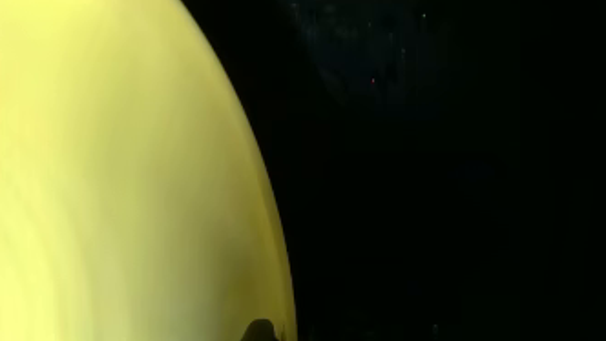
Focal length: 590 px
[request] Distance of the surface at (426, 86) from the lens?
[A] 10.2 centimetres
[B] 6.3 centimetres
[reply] A
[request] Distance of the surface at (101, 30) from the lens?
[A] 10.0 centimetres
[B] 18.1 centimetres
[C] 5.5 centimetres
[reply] A
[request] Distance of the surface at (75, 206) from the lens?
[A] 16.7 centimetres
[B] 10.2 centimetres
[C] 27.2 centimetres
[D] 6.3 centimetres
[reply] B
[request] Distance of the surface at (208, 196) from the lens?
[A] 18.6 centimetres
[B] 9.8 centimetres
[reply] B
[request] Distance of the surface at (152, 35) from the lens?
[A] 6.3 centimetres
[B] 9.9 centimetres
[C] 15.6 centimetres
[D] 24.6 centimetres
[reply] B
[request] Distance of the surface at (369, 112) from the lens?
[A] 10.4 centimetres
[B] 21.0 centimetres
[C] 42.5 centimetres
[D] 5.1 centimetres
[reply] A
